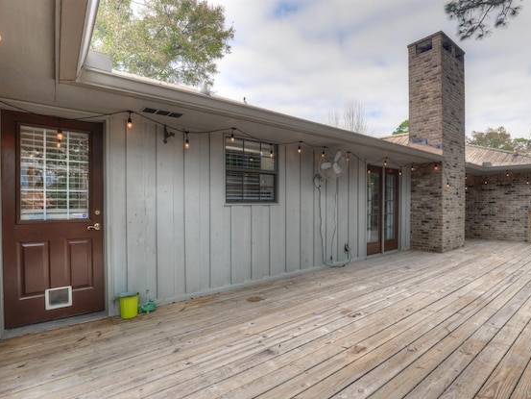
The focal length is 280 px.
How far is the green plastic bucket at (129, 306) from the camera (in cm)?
297.9
